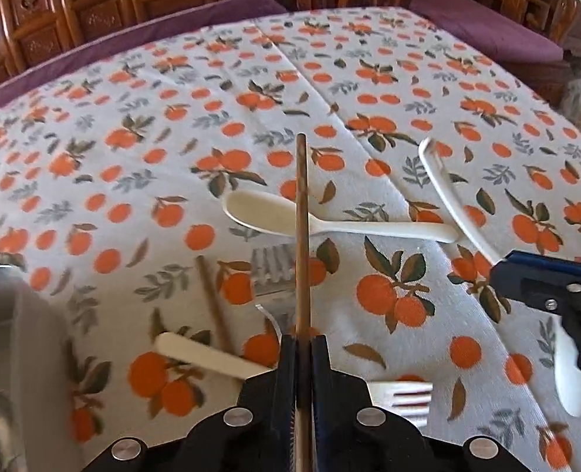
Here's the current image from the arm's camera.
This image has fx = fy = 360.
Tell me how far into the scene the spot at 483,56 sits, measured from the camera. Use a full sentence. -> The distance from the camera to the spot at 483,56 comes out to 440 mm.
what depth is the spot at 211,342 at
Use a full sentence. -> Relative to the camera, the spot at 211,342 sits at a depth of 195 mm.
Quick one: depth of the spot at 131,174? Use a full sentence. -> The estimated depth of the spot at 131,174 from the camera is 288 mm.
